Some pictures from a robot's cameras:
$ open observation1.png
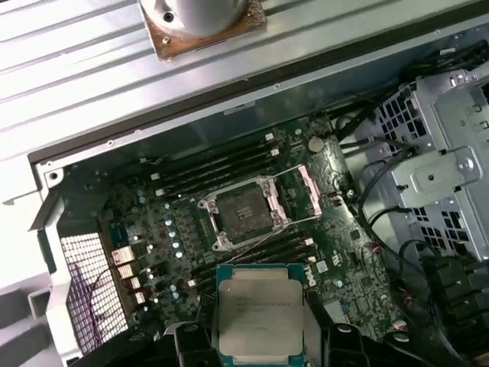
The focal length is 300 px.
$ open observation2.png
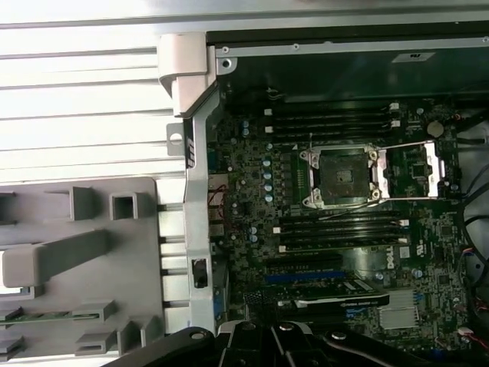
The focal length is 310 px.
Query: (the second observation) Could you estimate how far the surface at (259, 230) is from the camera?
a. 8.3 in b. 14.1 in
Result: b
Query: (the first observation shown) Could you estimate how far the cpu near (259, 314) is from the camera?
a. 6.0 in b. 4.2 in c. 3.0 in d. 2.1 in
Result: a
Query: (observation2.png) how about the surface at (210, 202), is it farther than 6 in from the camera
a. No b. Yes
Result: b
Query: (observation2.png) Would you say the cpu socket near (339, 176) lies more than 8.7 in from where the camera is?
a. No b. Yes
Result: b
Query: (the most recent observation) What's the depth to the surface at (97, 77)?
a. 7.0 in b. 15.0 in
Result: b
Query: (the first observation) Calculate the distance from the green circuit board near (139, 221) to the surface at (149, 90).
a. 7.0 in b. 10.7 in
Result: a
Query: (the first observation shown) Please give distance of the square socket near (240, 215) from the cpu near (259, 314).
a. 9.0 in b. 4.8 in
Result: a
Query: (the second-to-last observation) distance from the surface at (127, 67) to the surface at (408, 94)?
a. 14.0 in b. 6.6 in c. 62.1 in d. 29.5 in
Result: a
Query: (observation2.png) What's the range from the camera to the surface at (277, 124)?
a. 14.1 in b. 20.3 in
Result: a
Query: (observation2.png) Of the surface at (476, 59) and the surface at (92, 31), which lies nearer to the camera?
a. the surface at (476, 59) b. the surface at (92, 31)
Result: a
